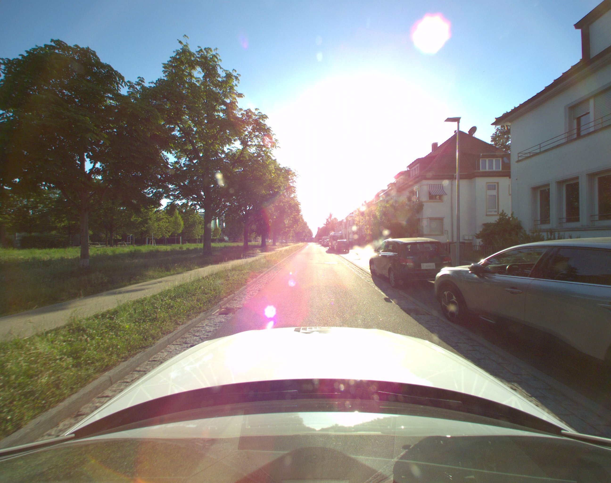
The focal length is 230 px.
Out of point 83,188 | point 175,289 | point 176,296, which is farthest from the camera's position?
point 83,188

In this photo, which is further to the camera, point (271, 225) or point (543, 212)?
point (271, 225)

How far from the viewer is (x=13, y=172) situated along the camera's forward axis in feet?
23.3

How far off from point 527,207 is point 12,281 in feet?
56.9

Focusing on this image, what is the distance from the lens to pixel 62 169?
21.1 feet

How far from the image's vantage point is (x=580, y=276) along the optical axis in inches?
93.5

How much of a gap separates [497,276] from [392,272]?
13.6 feet

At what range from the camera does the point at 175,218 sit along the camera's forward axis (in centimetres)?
4494

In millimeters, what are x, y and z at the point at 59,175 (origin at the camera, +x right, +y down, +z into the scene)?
(-7023, -1802, 6422)

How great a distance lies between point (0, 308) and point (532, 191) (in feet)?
53.9

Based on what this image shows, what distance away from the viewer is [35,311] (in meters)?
4.34

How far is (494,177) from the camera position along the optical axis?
20.1m

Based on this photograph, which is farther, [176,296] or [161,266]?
[161,266]

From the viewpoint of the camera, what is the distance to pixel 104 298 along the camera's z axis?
17.6 feet

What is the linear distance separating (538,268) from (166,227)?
172ft

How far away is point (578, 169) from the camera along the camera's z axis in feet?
25.5

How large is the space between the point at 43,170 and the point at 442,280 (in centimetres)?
1209

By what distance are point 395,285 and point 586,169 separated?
24.4 feet

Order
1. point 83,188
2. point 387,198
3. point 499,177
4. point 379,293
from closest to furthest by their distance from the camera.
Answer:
point 379,293, point 83,188, point 499,177, point 387,198

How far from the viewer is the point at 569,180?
820cm

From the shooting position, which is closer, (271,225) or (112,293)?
(112,293)

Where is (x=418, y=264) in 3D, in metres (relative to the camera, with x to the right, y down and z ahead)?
(3.23, 0.71, 6.80)

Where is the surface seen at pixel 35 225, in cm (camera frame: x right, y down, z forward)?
(-4611, -247, 3835)
